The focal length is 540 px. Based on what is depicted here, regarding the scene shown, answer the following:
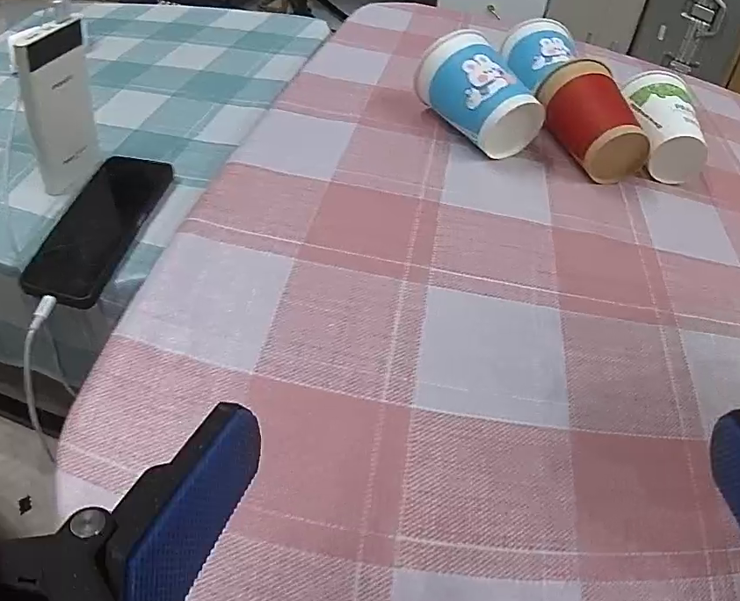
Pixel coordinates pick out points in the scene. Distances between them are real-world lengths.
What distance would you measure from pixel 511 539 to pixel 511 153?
0.924ft

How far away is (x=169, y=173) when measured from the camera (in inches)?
18.10

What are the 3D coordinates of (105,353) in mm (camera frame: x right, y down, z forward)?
(-130, 27, 240)

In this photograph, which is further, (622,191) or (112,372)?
(622,191)

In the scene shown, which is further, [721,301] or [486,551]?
[721,301]

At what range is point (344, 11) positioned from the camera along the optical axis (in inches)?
72.35

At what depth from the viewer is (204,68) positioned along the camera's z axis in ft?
2.05

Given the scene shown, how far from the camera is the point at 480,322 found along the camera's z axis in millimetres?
275

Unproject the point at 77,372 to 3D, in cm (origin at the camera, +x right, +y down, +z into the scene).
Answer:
(-26.4, 6.7, 43.1)

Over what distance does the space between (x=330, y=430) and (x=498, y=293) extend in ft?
0.41

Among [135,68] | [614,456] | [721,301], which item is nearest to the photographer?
[614,456]

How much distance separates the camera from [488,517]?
204 mm

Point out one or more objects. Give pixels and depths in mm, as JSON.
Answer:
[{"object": "white power bank", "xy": [54, 105], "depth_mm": 395}, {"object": "pink checked table", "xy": [454, 360], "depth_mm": 257}, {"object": "teal checked table", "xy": [173, 88], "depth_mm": 587}, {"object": "black phone", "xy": [98, 228], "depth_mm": 402}]

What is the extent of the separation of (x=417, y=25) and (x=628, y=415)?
0.51m

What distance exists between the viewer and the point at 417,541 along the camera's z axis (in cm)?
19.6

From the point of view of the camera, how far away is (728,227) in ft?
1.18

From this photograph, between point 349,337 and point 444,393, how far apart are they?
53 mm

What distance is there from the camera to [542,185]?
1.199 ft
